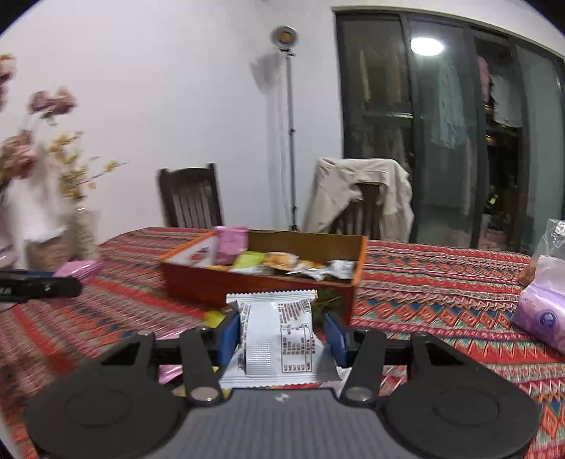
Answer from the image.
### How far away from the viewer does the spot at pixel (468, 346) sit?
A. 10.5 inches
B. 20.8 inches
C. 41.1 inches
A

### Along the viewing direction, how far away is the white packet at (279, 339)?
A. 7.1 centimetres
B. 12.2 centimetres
B

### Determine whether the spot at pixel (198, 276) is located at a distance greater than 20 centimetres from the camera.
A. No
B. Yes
B

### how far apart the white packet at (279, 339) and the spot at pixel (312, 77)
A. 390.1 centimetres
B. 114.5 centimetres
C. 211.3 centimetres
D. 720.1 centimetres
C

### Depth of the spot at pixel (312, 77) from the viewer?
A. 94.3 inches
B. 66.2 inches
B

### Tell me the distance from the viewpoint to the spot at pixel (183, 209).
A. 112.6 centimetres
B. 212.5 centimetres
A

